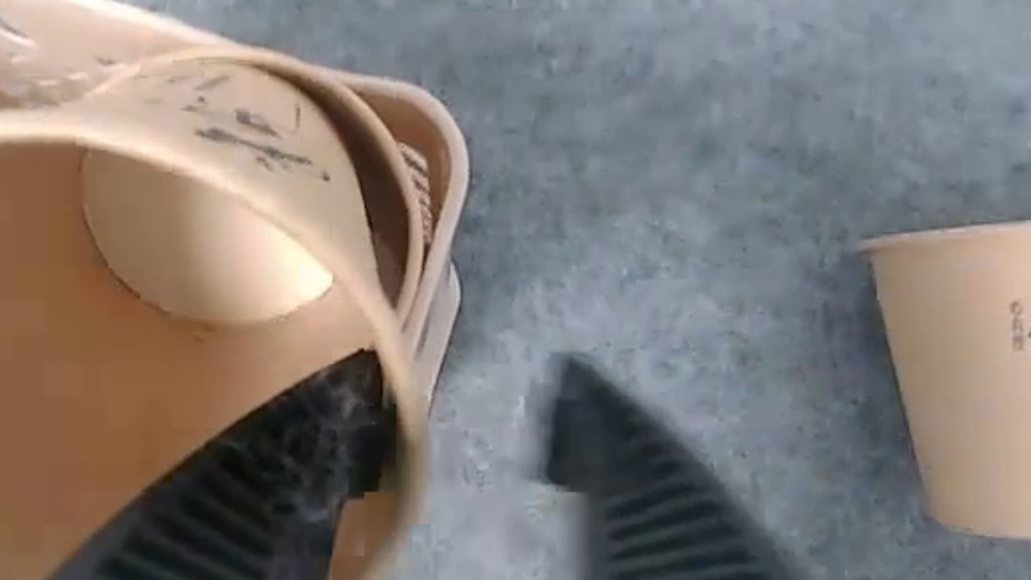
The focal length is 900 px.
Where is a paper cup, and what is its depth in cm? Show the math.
Pixel: (973, 301)
Edge pixels: (965, 229), (965, 529)
Span in pixels = 529 - 229 = 300 px
True span: about 8.8 cm
Depth = focal length * true span / span in pixels = 900 * 8.8 / 300 = 26.4 cm
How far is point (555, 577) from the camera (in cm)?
29.8
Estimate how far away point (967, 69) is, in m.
0.334
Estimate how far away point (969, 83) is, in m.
0.333
